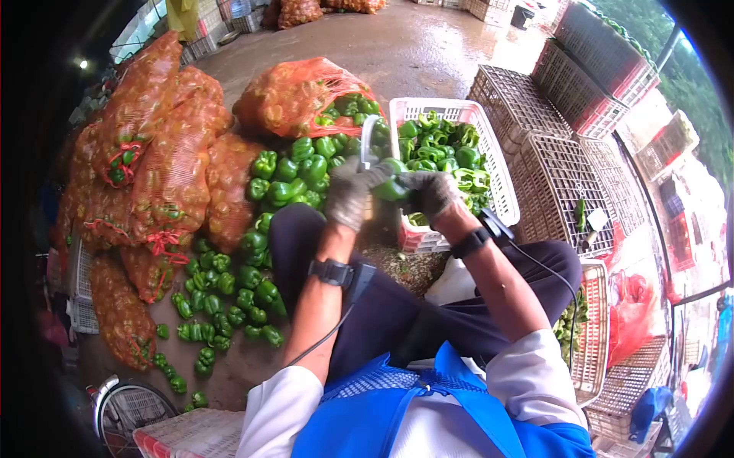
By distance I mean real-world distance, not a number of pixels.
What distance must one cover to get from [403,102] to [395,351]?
2.496 ft

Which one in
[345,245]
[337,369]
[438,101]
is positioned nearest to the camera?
[345,245]

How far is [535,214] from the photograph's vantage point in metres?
0.765

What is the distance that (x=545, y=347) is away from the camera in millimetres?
238

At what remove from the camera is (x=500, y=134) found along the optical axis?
887mm

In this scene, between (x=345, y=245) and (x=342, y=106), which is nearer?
(x=345, y=245)

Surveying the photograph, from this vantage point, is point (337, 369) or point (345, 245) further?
point (337, 369)

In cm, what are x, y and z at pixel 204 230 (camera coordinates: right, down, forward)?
(-71.1, -2.6, 71.1)

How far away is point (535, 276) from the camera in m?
0.343

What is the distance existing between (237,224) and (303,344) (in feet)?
2.096

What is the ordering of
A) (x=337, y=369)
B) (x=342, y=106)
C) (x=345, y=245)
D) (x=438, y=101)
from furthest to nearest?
1. (x=342, y=106)
2. (x=438, y=101)
3. (x=337, y=369)
4. (x=345, y=245)

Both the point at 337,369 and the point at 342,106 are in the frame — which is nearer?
the point at 337,369

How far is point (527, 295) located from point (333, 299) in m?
0.290

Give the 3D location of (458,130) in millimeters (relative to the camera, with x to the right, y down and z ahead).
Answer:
(268, -398, 793)

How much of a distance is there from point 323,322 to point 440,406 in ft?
0.671

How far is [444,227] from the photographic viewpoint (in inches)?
13.95

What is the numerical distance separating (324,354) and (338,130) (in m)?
0.731

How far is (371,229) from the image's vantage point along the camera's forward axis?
0.864 m

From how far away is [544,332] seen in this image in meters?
0.263

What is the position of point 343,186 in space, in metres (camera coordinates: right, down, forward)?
(-0.062, -0.070, 0.319)

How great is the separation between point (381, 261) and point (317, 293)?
0.523 meters

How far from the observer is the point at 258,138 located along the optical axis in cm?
85.5

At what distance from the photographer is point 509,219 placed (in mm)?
641
